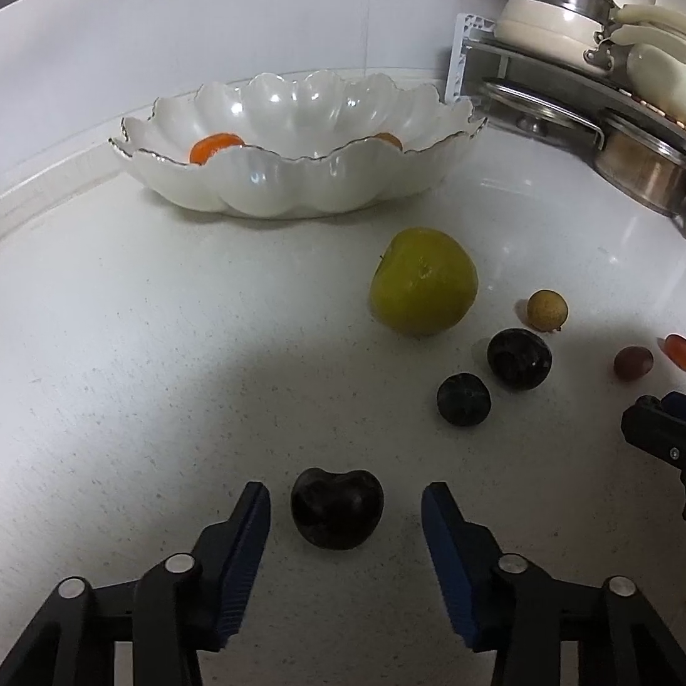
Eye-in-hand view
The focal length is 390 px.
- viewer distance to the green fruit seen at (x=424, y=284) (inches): 6
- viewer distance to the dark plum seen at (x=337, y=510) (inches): 4
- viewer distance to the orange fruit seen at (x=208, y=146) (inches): 9
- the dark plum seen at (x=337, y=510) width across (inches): 1
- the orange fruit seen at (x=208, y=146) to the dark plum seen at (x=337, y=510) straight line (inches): 10
